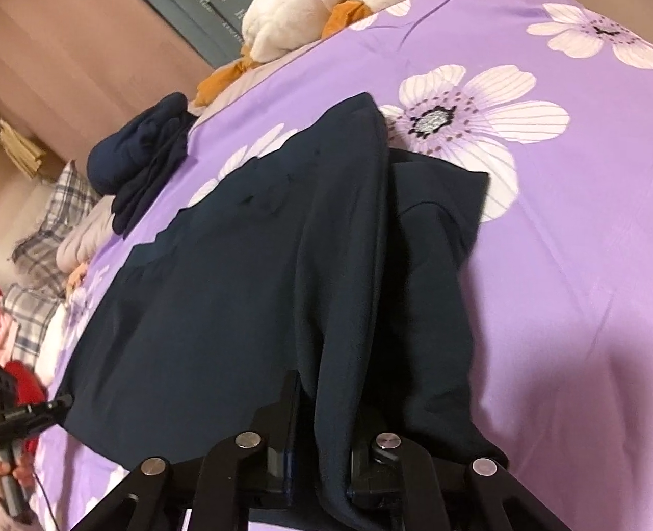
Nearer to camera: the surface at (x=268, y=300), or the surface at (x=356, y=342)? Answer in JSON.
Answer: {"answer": "surface at (x=356, y=342)"}
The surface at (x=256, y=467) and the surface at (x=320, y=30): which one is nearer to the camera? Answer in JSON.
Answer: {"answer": "surface at (x=256, y=467)"}
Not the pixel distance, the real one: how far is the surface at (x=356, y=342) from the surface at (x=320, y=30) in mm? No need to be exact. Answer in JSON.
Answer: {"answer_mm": 701}
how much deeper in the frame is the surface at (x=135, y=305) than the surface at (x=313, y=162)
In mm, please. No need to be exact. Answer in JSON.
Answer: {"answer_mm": 96}
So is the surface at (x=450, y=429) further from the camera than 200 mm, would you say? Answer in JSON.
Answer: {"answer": false}
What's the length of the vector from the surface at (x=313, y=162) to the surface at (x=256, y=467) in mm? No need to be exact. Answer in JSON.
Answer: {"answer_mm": 221}
